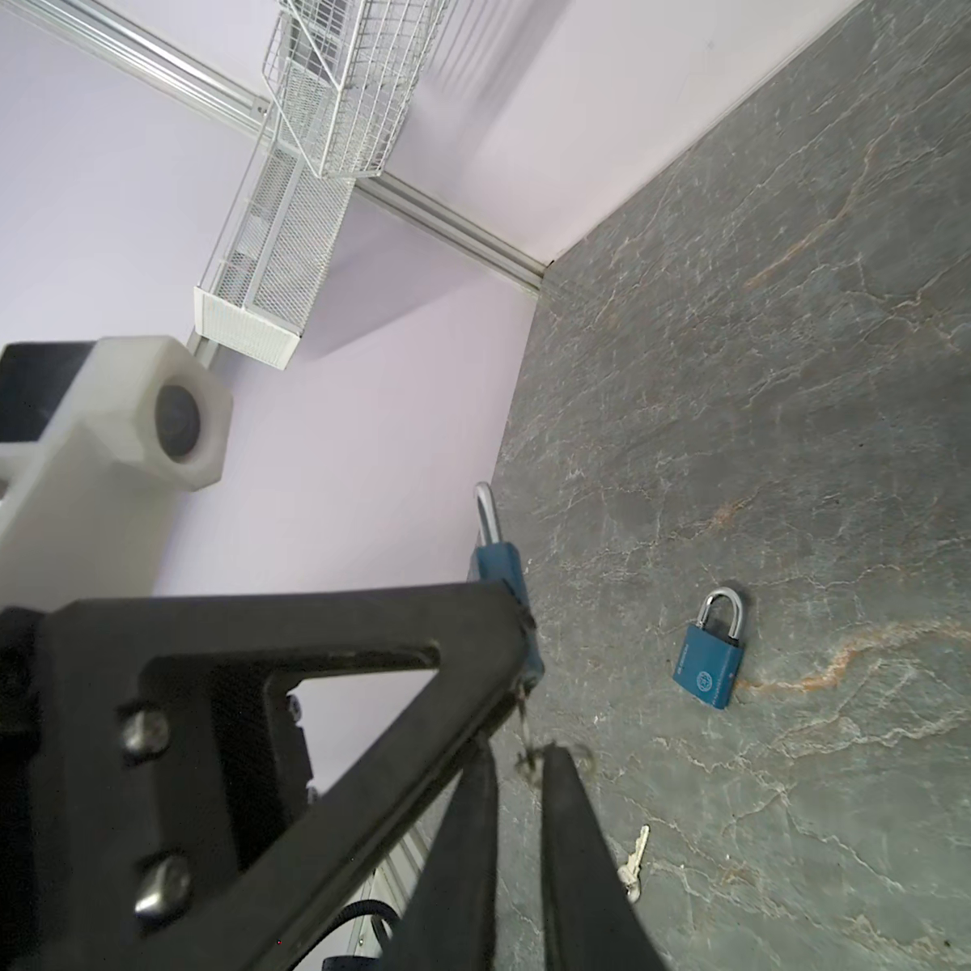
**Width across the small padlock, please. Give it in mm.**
35mm.

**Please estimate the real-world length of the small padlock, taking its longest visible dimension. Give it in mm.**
64mm.

